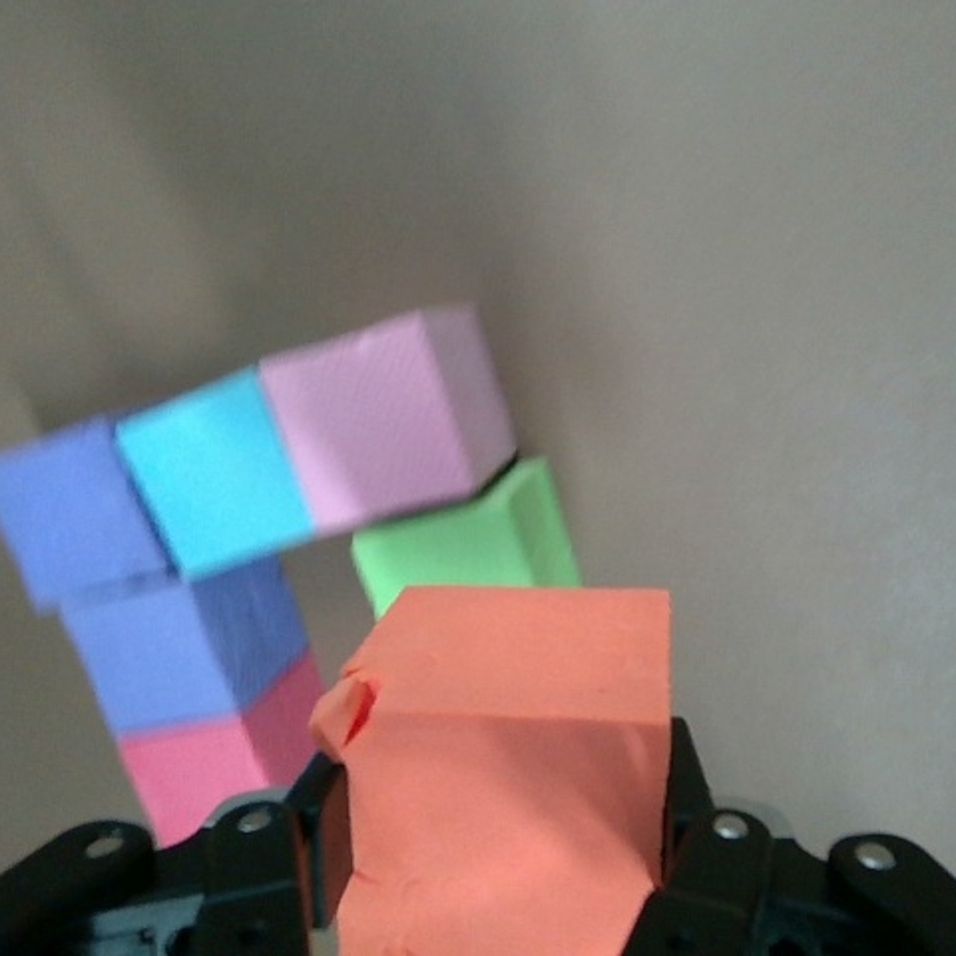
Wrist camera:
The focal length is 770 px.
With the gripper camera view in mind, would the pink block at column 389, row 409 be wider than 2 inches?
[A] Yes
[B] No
A
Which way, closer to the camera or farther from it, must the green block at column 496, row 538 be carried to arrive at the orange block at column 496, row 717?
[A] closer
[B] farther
A
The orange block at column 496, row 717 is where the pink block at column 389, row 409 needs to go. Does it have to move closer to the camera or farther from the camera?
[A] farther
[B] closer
B
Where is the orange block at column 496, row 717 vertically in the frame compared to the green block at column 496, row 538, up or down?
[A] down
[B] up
A
